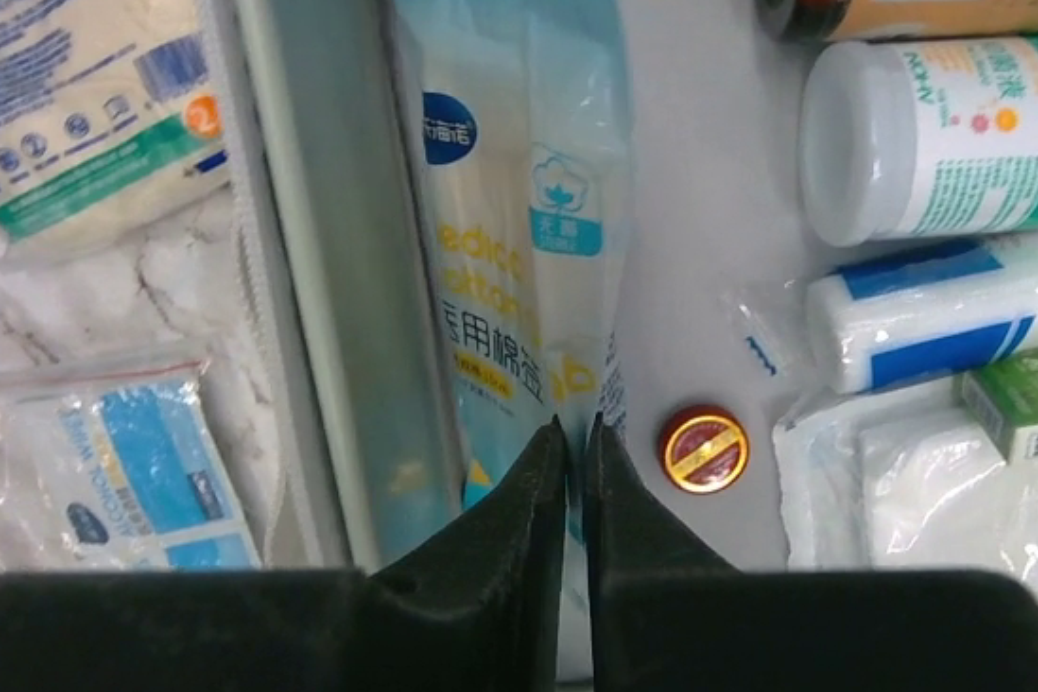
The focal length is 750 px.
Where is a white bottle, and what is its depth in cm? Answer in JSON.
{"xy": [957, 135], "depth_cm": 15.0}
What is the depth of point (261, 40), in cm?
11.3
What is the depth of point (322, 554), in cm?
13.6
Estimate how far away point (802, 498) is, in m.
0.22
